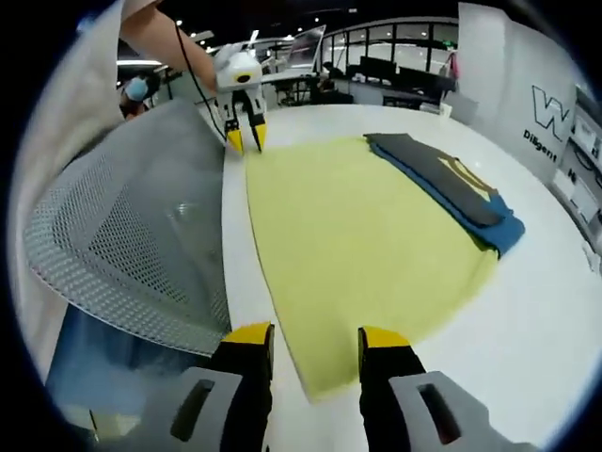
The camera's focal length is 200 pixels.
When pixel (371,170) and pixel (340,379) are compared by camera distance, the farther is pixel (371,170).
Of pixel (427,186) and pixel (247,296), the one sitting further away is pixel (427,186).
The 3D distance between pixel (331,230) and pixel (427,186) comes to 17.9 centimeters.
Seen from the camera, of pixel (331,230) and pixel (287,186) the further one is pixel (287,186).
